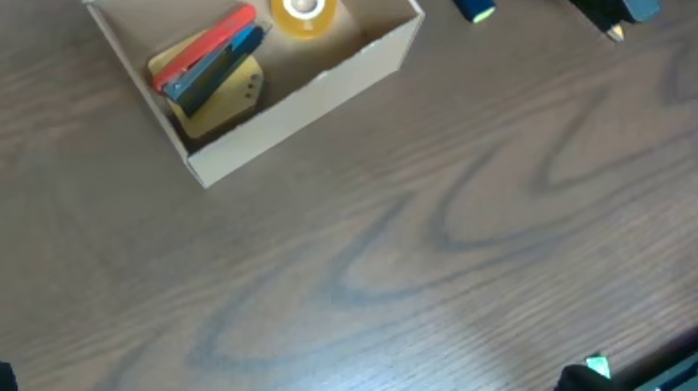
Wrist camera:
Measured from the camera, the spot at (0, 278) is 17in away.
Judging by eye, the spot at (270, 179) is 18in from the camera.
Between the spot at (312, 190) and the spot at (369, 310), the distance is 4in.
